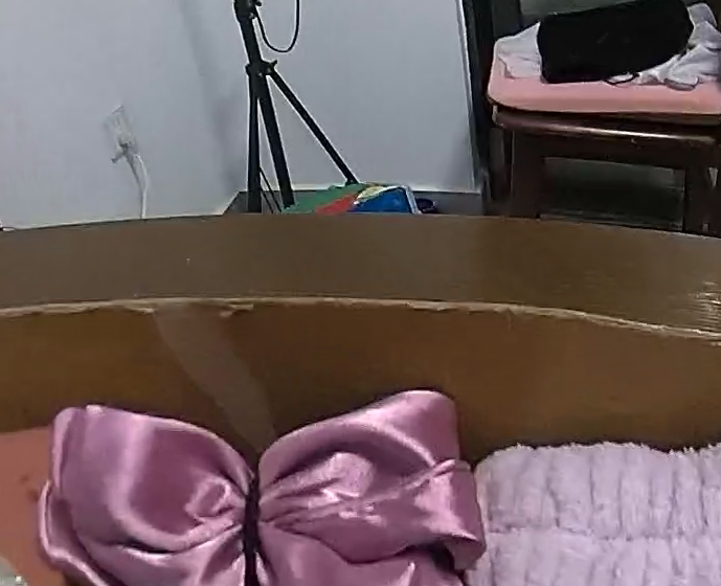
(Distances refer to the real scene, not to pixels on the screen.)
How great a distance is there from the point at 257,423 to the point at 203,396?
0.057 ft

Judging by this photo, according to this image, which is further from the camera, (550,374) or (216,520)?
(550,374)

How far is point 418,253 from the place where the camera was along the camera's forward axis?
332 mm

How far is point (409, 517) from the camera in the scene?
16.3 centimetres

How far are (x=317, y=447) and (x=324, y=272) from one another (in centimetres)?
15.7

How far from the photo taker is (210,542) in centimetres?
16.5

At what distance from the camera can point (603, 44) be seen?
123.5cm

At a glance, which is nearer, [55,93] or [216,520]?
[216,520]

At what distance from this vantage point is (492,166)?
1.707m

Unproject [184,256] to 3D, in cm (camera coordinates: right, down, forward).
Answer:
(-8.1, -1.8, 35.9)

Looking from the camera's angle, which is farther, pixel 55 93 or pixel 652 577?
pixel 55 93

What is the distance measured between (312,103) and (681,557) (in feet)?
5.172

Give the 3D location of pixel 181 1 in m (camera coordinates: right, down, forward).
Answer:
(-0.353, -0.650, 1.581)

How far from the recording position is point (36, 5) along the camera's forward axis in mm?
1160

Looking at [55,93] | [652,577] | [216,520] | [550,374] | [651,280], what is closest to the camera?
[652,577]

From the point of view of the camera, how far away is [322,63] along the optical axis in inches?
62.79

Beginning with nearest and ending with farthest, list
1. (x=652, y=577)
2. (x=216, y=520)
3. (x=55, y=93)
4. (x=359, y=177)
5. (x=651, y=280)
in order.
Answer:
(x=652, y=577)
(x=216, y=520)
(x=651, y=280)
(x=55, y=93)
(x=359, y=177)

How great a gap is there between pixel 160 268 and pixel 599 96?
1.002m

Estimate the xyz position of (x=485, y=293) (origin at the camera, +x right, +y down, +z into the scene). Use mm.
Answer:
(48, -1, 303)

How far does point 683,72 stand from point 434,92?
0.598m

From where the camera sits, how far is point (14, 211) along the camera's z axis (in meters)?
1.122

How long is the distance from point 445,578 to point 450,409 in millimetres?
47

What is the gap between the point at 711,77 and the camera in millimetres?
1138
